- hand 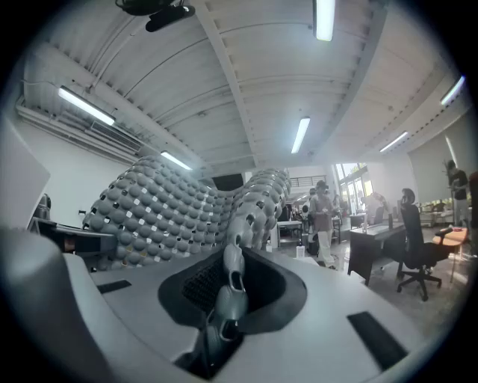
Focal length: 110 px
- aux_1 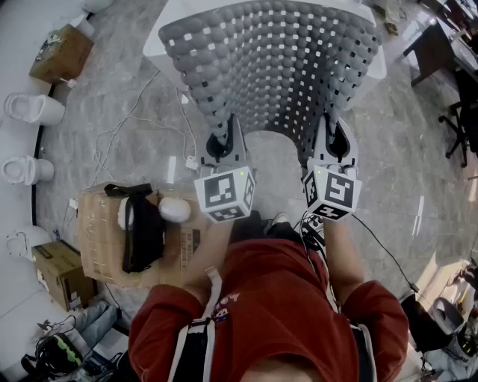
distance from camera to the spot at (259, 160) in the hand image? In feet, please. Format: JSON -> {"result_ft": 11.8}
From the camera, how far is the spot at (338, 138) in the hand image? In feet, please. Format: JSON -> {"result_ft": 7.4}
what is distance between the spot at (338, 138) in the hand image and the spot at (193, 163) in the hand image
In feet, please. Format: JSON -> {"result_ft": 14.1}
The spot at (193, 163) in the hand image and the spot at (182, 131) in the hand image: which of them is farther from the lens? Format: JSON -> {"result": "spot at (193, 163) in the hand image"}
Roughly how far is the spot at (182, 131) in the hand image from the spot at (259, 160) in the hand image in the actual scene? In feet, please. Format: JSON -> {"result_ft": 7.9}
